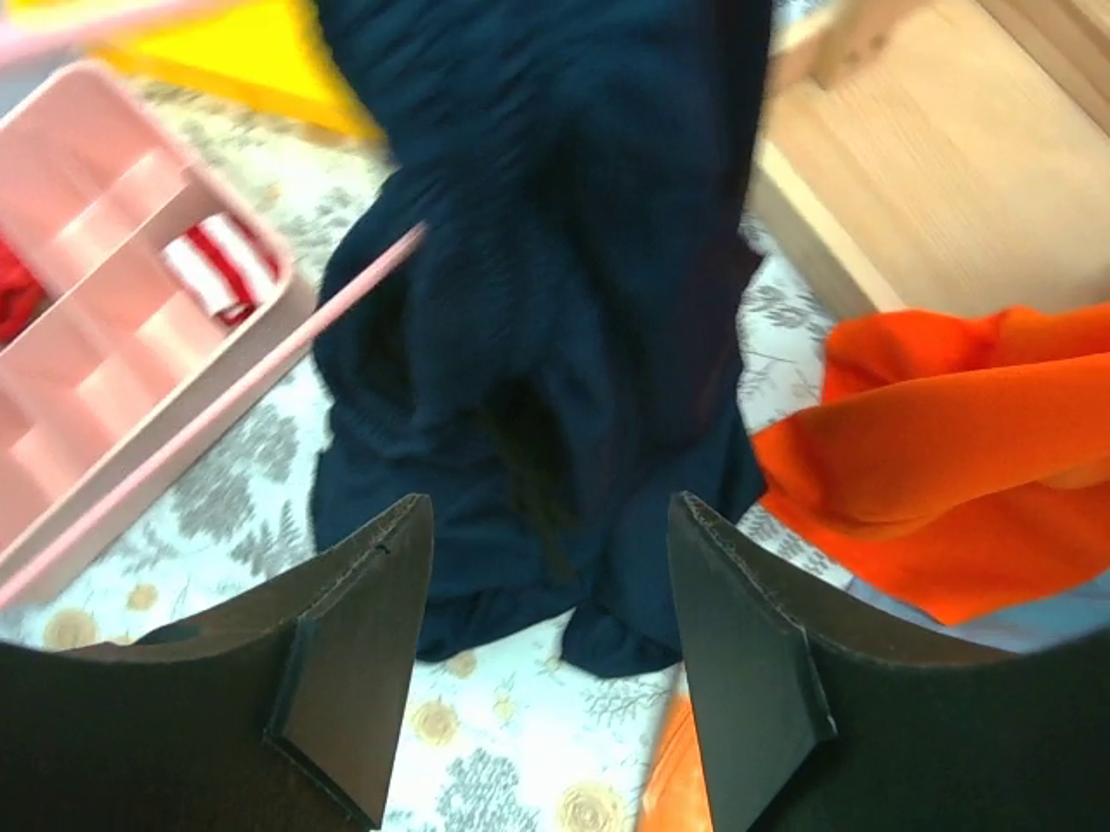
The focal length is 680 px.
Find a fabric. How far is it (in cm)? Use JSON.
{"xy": [946, 472], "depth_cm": 24.5}
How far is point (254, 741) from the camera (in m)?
0.06
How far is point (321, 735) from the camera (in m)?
0.08
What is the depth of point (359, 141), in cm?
50.7
